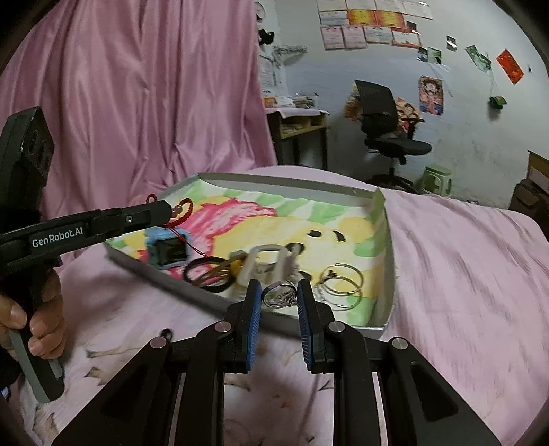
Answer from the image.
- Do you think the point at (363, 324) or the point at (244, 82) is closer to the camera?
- The point at (363, 324), I think.
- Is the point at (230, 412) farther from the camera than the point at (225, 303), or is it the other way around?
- Probably the point at (225, 303).
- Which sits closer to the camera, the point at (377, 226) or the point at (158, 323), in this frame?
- The nearer one is the point at (158, 323).
